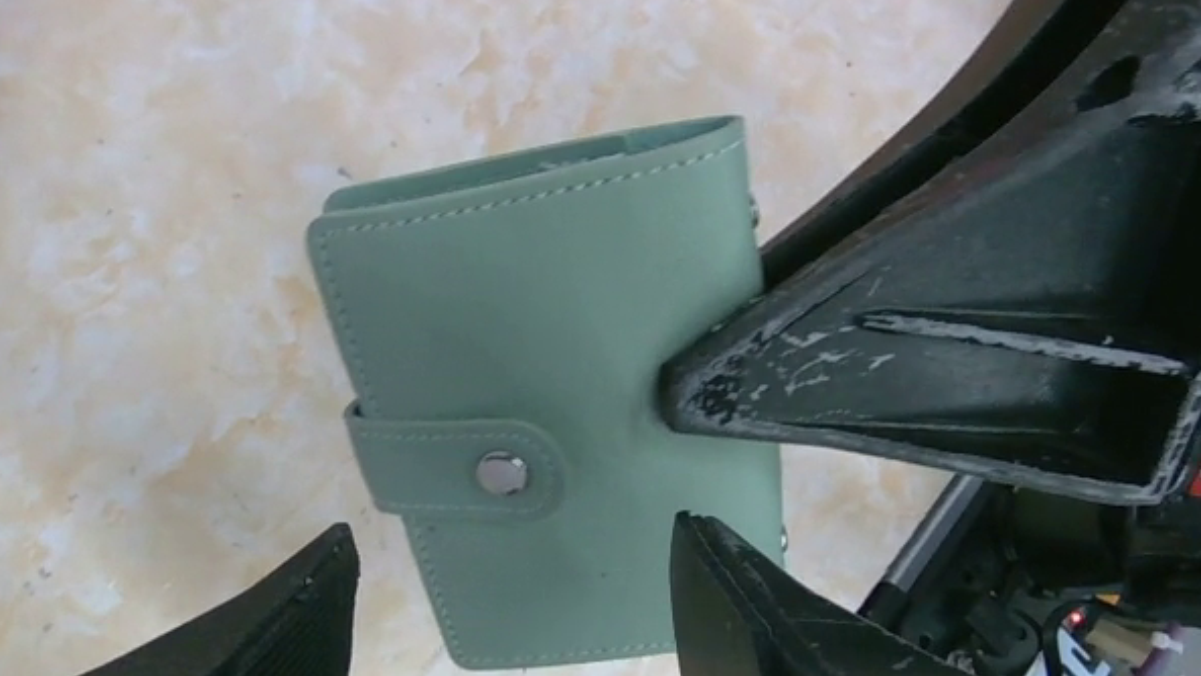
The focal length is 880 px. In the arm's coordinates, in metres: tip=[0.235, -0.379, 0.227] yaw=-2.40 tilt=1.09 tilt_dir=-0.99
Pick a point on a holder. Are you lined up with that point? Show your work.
Holder: pixel (547, 387)
Where the gripper would land if it went straight down: (489, 546)
Error right in the image ~ 0.004 m
Error up in the image ~ 0.027 m
Image right, in the arm's axes = (cos(yaw), sin(yaw)) = (cos(-2.40), sin(-2.40)) = (-0.737, -0.675)
Image up, in the arm's axes = (-sin(yaw), cos(yaw)) = (0.675, -0.737)
Move = error right * image right + error up * image up = 0.004 * (-0.737, -0.675) + 0.027 * (0.675, -0.737) = (0.015, -0.023) m
New position = tip + move = (0.235, -0.379) + (0.015, -0.023) = (0.250, -0.402) m
Distance to move = sqrt(0.015**2 + (-0.023)**2) = 0.027 m
Lined up (within 0.02 m)? 0.027 >= 0.02, so no
